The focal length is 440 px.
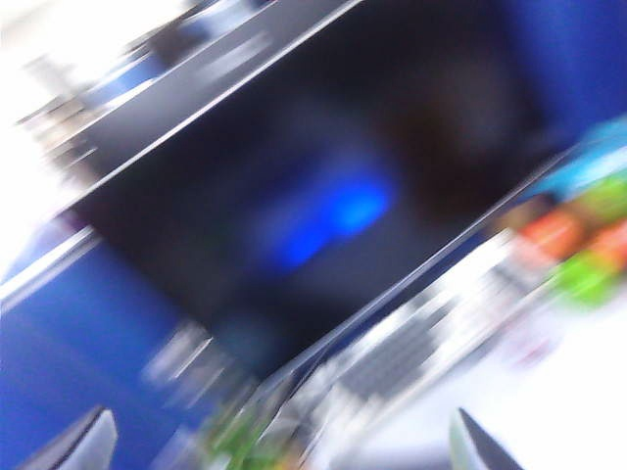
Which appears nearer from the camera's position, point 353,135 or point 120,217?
point 120,217

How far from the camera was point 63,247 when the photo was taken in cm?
54.9

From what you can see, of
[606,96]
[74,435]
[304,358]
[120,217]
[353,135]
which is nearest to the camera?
[74,435]

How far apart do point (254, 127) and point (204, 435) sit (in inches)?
15.95

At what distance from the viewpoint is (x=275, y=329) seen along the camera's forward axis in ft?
1.947

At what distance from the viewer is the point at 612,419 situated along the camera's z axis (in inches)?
21.43

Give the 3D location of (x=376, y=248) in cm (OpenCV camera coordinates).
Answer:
(7.5, 1.6, 60.7)

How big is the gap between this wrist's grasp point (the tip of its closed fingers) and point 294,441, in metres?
0.680

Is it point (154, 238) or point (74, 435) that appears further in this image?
point (154, 238)

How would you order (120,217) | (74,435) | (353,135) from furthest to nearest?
1. (353,135)
2. (120,217)
3. (74,435)

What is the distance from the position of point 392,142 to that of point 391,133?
0.44 inches

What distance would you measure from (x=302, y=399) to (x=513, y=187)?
1.572 ft

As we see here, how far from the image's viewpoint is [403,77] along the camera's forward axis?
20.47 inches

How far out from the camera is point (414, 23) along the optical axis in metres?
0.498

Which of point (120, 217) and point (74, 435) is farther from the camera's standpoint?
point (120, 217)

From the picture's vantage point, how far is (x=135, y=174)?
1.446ft

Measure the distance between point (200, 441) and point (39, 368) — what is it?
222mm

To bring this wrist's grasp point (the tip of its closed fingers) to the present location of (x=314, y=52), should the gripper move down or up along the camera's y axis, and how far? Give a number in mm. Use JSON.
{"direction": "up", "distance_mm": 231}

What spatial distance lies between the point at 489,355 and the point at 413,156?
1.123 feet

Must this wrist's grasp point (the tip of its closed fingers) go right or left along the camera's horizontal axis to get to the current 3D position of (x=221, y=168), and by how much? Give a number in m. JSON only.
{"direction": "left", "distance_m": 0.098}

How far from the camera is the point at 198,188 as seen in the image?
473 mm

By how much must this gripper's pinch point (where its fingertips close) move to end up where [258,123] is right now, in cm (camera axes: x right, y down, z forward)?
(-5.8, -15.7, 37.7)

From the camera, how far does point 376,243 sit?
603mm

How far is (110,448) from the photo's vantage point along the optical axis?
0.091m

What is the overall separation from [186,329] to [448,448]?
0.391 m

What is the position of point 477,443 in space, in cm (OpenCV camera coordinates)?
(2.9, 3.8, 8.2)

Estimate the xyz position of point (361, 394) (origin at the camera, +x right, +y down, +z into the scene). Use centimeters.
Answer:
(6.2, 25.0, 70.5)
